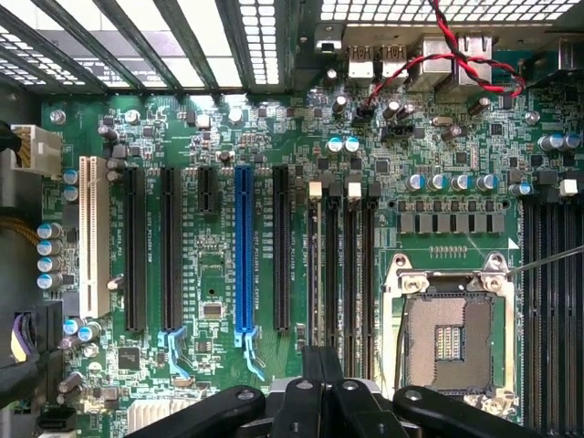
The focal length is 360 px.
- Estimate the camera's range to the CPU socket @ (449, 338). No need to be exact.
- About 8 inches
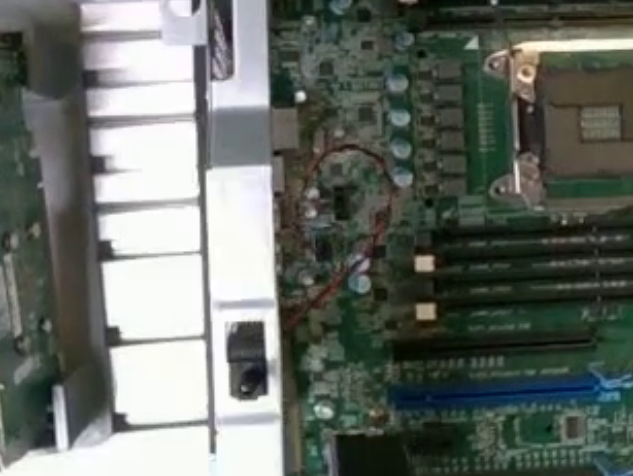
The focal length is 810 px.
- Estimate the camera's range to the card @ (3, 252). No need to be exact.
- About 12 inches
